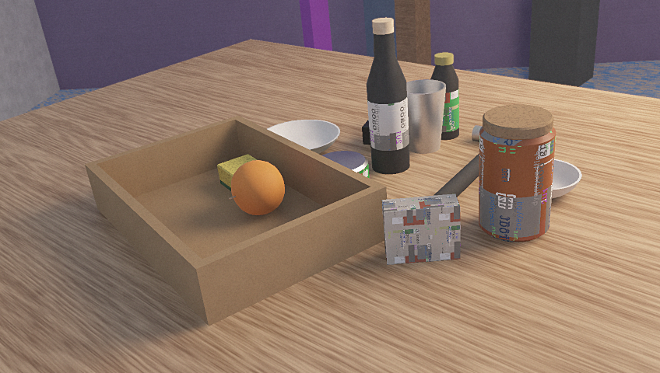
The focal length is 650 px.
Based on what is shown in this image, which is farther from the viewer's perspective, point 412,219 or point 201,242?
point 201,242

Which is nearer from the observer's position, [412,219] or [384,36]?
[412,219]

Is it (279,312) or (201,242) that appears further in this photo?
(201,242)

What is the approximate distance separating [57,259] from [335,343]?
1.404 ft

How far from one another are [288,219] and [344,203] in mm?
148

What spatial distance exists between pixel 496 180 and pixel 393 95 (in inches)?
9.50

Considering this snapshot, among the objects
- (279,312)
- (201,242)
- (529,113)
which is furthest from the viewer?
(201,242)

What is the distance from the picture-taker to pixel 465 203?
90.3 centimetres

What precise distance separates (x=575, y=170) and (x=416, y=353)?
410 mm

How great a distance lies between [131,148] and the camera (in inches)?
47.58

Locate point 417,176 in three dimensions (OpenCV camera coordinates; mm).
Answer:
(133, -16, 994)

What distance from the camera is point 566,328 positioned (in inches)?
25.83

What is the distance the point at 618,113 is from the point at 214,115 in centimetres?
76.3

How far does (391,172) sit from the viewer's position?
39.61 inches

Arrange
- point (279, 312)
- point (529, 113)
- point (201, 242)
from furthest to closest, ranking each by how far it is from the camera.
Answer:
1. point (201, 242)
2. point (529, 113)
3. point (279, 312)

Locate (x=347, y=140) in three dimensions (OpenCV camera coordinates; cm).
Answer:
(3.1, -8.1, 114.5)

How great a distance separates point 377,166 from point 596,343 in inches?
18.14

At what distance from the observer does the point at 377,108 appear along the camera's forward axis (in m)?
0.964

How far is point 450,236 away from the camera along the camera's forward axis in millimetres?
768

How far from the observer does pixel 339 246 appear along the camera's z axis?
793 mm

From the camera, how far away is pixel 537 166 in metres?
0.754

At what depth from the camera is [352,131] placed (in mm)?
1179

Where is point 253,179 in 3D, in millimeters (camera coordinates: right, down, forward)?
(-103, -9, 877)
